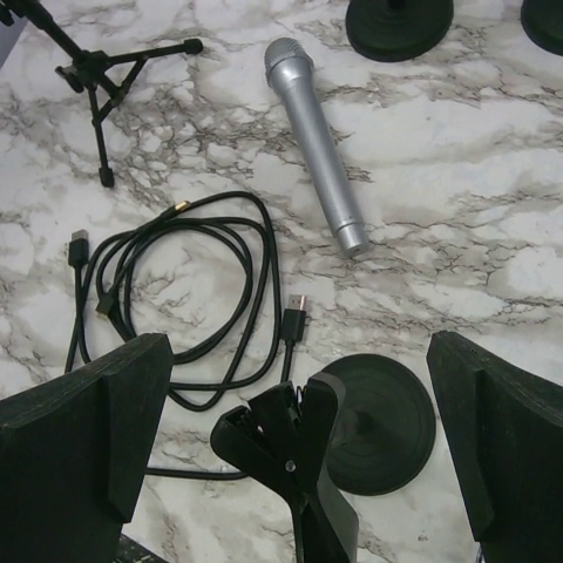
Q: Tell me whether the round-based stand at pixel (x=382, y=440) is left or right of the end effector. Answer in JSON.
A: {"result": "right"}
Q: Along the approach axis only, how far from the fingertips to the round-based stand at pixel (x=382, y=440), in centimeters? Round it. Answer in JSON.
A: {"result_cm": 5}
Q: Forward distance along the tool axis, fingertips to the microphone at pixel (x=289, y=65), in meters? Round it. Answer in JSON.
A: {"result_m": 0.37}
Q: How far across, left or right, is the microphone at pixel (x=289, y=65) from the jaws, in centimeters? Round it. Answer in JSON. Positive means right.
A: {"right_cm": -2}
